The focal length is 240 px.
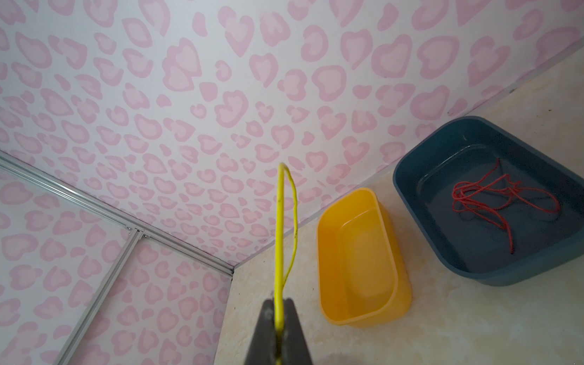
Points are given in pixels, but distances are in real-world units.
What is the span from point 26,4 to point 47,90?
17.9cm

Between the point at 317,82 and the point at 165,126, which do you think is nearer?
the point at 317,82

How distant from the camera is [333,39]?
443mm

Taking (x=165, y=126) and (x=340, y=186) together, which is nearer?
(x=165, y=126)

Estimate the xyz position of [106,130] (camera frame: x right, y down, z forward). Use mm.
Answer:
(-505, -133, 604)

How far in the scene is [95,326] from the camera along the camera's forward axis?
653 mm

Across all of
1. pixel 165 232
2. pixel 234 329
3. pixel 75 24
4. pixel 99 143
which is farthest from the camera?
pixel 165 232

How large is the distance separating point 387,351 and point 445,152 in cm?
34.2

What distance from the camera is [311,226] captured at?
709 millimetres

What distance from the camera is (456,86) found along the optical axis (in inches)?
19.17

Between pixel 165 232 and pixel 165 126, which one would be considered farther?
pixel 165 232

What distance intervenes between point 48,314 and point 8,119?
0.510 metres

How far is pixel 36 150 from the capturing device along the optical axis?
25.70 inches

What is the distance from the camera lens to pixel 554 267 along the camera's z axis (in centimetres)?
29.7

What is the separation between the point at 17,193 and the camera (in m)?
0.661

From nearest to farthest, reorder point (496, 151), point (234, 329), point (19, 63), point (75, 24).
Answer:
point (496, 151), point (75, 24), point (19, 63), point (234, 329)

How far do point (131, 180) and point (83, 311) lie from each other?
0.373m

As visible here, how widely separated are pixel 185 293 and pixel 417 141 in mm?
889

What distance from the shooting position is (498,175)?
0.397 metres

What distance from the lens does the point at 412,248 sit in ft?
1.466

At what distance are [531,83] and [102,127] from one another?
93.6 cm

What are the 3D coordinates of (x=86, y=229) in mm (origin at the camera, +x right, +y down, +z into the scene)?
(-684, 145, 738)

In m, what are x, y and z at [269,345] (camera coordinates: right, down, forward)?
(-0.007, 0.045, 0.070)
